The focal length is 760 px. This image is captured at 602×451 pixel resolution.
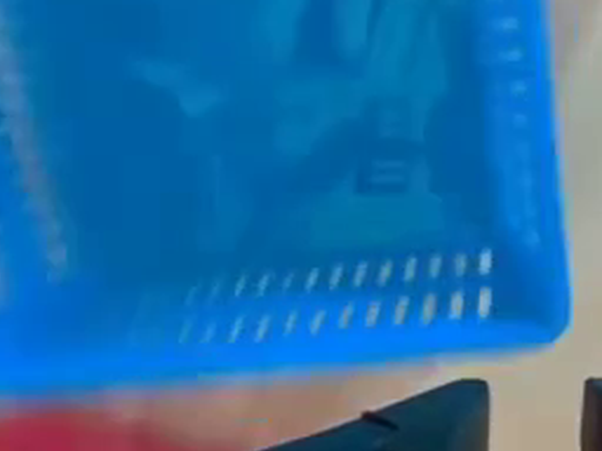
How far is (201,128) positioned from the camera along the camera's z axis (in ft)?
0.733

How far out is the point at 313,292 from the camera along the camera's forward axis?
22.5 centimetres

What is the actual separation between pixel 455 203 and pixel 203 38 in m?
0.080

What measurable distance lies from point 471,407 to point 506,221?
0.125 metres

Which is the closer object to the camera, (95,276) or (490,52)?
(490,52)

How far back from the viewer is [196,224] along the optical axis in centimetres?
23.1

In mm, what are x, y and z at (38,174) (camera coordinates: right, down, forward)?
(-73, -14, 239)

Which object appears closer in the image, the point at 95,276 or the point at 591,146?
the point at 591,146

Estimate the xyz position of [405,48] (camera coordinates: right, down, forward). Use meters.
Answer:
(0.028, -0.047, 0.203)

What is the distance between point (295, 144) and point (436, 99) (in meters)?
0.041

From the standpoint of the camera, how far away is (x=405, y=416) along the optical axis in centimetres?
8.5

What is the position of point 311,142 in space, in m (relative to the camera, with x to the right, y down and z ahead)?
(0.004, -0.023, 0.216)

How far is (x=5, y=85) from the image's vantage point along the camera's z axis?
9.19 inches

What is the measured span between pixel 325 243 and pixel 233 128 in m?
0.040

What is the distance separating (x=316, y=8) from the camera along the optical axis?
206 mm

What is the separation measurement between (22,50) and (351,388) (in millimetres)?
132

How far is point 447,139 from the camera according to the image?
206mm

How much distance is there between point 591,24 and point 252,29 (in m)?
0.089

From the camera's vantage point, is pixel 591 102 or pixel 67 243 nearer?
pixel 591 102

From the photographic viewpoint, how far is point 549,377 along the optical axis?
0.716 feet

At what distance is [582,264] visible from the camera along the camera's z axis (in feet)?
0.675
